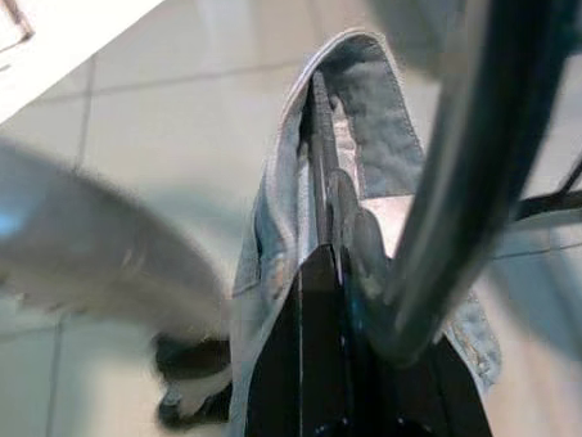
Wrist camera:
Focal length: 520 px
Tell me whether pixel <491, 21> is closer to the camera than pixel <532, 237>.
Yep.
Tell me the distance from the camera to pixel <260, 364>. Spell it out.
Three inches.
Identify the one closer to the camera: pixel <541, 378> or pixel <458, 291>.
Pixel <458, 291>.
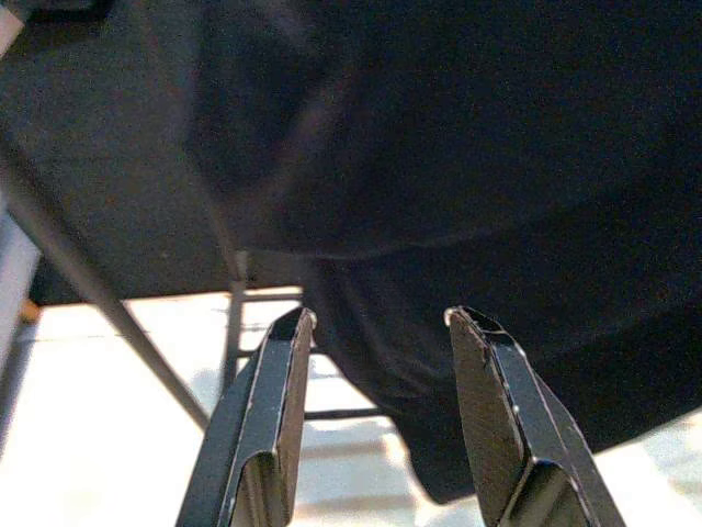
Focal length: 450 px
Tell me the distance from the camera to pixel <75, 434>. Spell it out.
Thirty-one inches.
Identify the one closer to the camera: pixel <284, 443> or pixel <660, 480>.
Pixel <284, 443>.
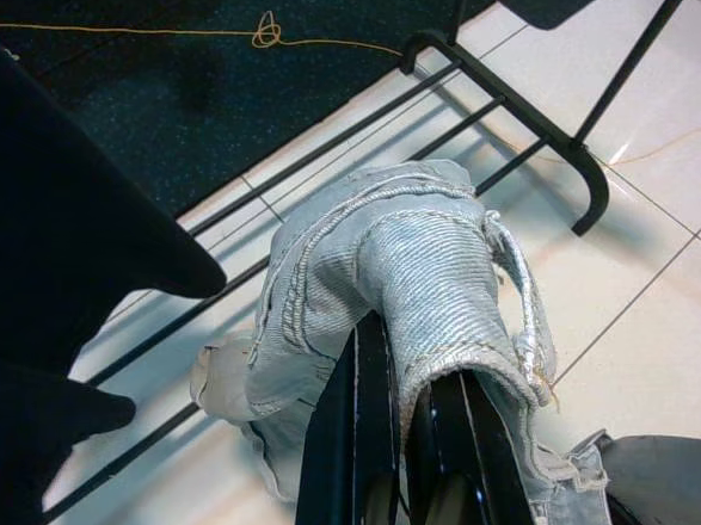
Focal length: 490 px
Tell me the distance from the camera to pixel <394, 227>. Spell it out.
Four inches.
Identify the one closer to the camera: pixel <339, 433> or pixel <319, 356>.
Pixel <339, 433>.
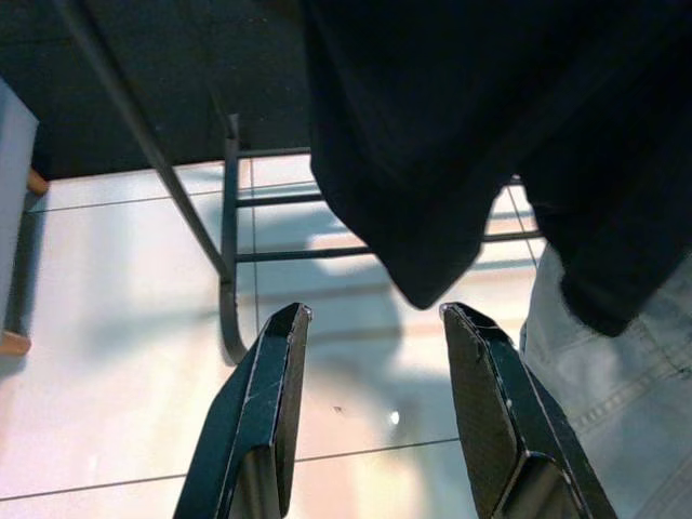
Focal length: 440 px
Tell me the distance from the camera to pixel <48, 207>. Spell it out.
Thirty-seven inches.
Identify the one closer to the camera: pixel <510, 448> or pixel <351, 427>.
Pixel <510, 448>.
